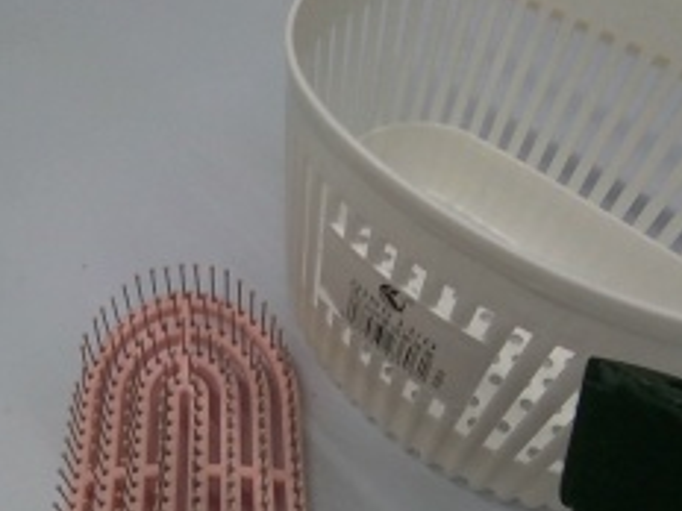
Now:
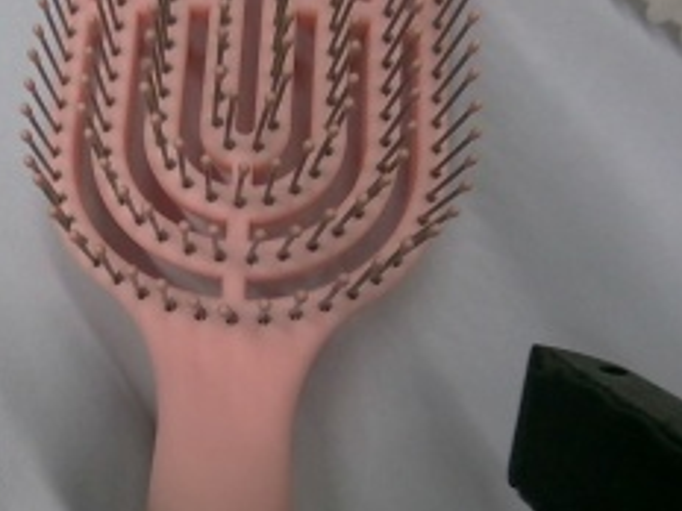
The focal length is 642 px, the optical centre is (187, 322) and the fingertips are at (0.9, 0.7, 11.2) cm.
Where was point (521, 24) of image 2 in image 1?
[350, 466]
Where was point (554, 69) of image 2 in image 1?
[374, 493]
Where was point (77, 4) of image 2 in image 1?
[79, 473]
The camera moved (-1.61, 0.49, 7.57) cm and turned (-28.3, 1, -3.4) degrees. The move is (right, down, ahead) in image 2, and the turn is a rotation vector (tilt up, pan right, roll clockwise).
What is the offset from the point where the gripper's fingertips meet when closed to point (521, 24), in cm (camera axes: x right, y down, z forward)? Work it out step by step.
In image 1: (350, 466)
Lens distortion: small
Without the rotation = (350, 466) rotated by (28.3, -1, 3.4) degrees = (340, 152)
Shift in x = 340 − 521 = -181 px
Pixels from centre = 340 − 187 = 153 px
Depth = (focal length × move right − pixels from centre × move ahead) ÷ shift = (642 × (-1.61) − 153 × 7.57) ÷ (-181) = (-1033.62 − 1158.21) ÷ (-181) = -2191.83 ÷ (-181) = 12.1 cm
Right of the camera = (x − centre x) × depth ÷ focal length = (521 − 187) × 12.1 ÷ 642 = 6.3 cm
Down from the camera = (y − centre y) × depth ÷ focal length = (24 − 322) × 12.1 ÷ 642 = -5.6 cm
From the fingertips = (right, down, depth) − fingertips = (6.3, -5.6, 12.1) − (0.9, 0.7, 11.2) = (5.4, -6.3, 0.9) cm
Between the fingers? no
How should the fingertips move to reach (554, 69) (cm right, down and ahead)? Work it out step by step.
In image 1: (374, 493)
Lens distortion: small
Without the rotation = (374, 493) rotated by (28.3, -1, 3.4) degrees = (359, 180)
Shift in x = 359 − 554 = -195 px
Pixels from centre = 359 − 187 = 172 px
Depth = (focal length × move right − pixels from centre × move ahead) ÷ shift = (642 × (-1.61) − 172 × 7.57) ÷ (-195) = (-1033.62 − 1302.04) ÷ (-195) = -2335.66 ÷ (-195) = 12.0 cm
Right of the camera = (x − centre x) × depth ÷ focal length = (554 − 187) × 12.0 ÷ 642 = 6.9 cm
Down from the camera = (y − centre y) × depth ÷ focal length = (69 − 322) × 12.0 ÷ 642 = -4.7 cm
From the fingertips = (right, down, depth) − fingertips = (6.9, -4.7, 12.0) − (0.9, 0.7, 11.2) = (6.0, -5.4, 0.8) cm
Between the fingers? no
